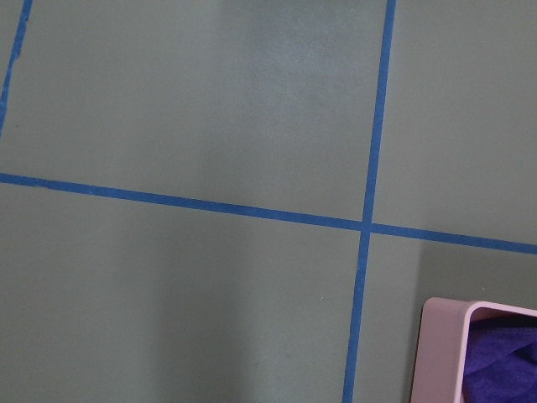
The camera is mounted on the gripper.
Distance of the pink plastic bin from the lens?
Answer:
approx. 327 mm
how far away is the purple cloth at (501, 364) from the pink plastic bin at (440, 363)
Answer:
approx. 85 mm
